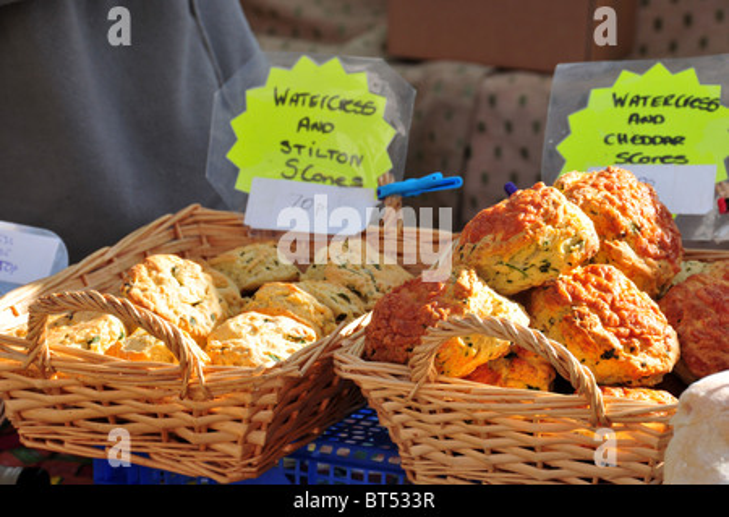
For my lab report, what is the width of the blue clothes peg at (x=418, y=185)? Give it in centimetres. Answer in a sentence.
Answer: That'd be about 1.2 cm.
Measure longest side of the white paper at (x=308, y=206). Give it in centimetres. Tell me briefly.
Answer: Around 11.1 cm long.
how long is the blue clothes peg at (x=418, y=185)
Give it in centimetres. Answer in a sentence.
Answer: I'd put the blue clothes peg at (x=418, y=185) at 7.0 cm.
